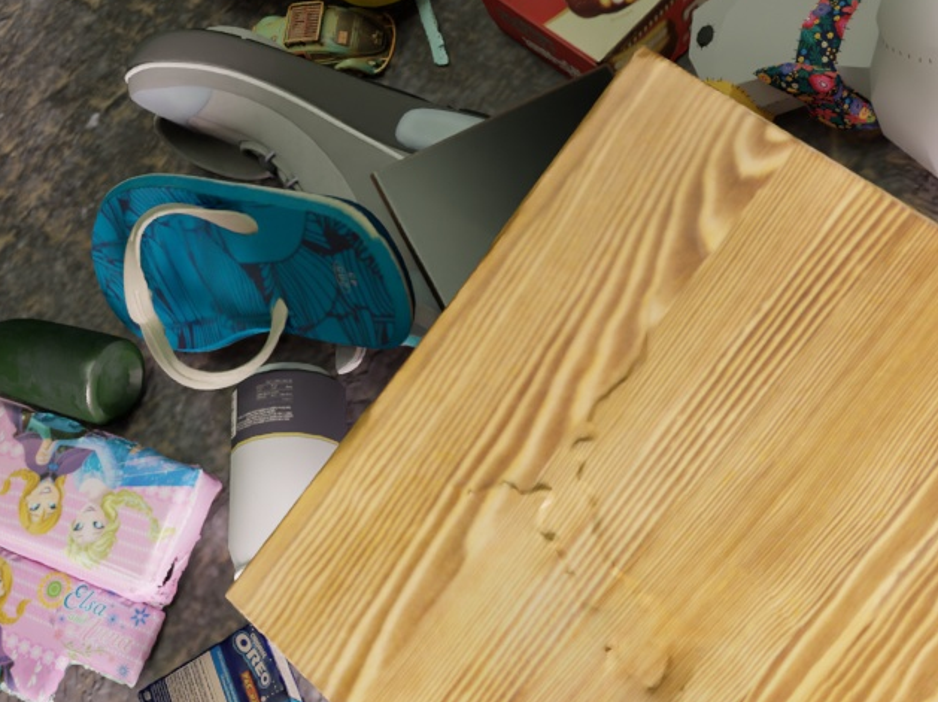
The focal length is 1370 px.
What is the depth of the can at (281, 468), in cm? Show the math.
Opposite edges: (345, 387), (228, 542)
Physical size across the line of sight ≈ 10.6 cm
Size in the image = √((345 - 228)² + (542 - 387)²) = 194 px
Distance = focal length · physical size / size in the image = 1370 · 10.6 / 194 = 74.9 cm
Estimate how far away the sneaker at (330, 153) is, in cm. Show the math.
Opposite edges: (157, 35), (463, 271)
Physical size across the line of sight ≈ 21.9 cm
Size in the image = √((463 - 157)² + (271 - 35)²) = 386 px
Distance = focal length · physical size / size in the image = 1370 · 21.9 / 386 = 77.7 cm
